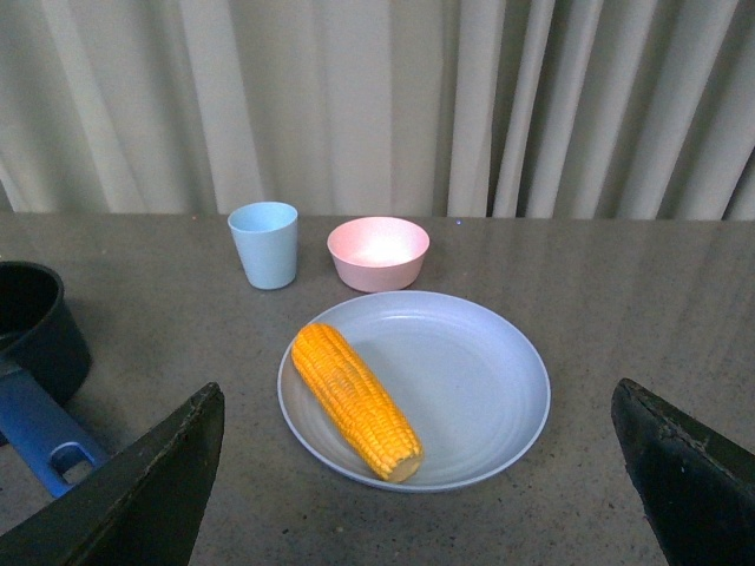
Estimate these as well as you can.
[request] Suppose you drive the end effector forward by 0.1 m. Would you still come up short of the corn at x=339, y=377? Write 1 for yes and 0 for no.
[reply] 1
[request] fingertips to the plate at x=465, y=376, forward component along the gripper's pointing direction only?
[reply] The remaining forward travel before the fingers are even with the plate at x=465, y=376 is 25.2 cm.
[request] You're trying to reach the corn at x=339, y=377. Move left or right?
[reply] The corn at x=339, y=377 lies to the gripper's left.
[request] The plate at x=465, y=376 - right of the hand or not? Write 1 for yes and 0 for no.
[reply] 1
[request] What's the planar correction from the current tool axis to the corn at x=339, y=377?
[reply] To line the gripper up with the corn at x=339, y=377 in its own frame, it should move 3.8 cm left and 17.1 cm down.
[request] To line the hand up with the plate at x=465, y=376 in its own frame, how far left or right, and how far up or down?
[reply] The in-plane displacement from the gripper axis to the plate at x=465, y=376 amounts to 7.0 cm right and 21.2 cm down.
